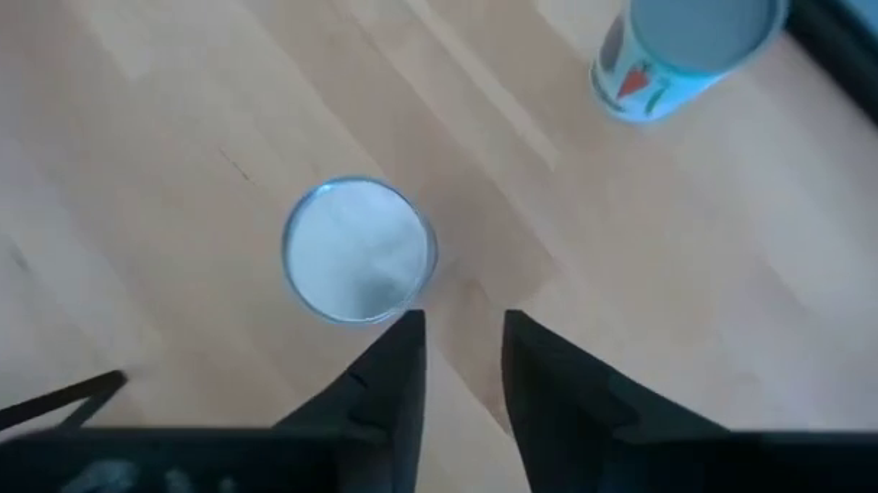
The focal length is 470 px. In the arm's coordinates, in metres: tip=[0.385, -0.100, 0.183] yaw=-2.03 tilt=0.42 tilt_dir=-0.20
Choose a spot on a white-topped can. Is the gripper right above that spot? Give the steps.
White-topped can: pixel (357, 268)
Where the gripper would land: (463, 301)
Offset right in the picture ~ -0.047 m
Offset up in the picture ~ 0.018 m
Picture right, in the arm's axes = (cos(yaw), sin(yaw)) = (cos(-2.03), sin(-2.03)) = (-0.443, -0.896)
Picture up, in the arm's axes = (-sin(yaw), cos(yaw)) = (0.896, -0.443)
Move = offset right * picture right + offset up * picture up = -0.047 * (-0.443, -0.896) + 0.018 * (0.896, -0.443) = (0.037, 0.034) m
Goal = tip + move = (0.385, -0.100) + (0.037, 0.034) = (0.422, -0.066) m
Distance to move = sqrt(0.037**2 + 0.034**2) = 0.050 m
Lined up (within 0.02 m)? 0.050 >= 0.02, so no
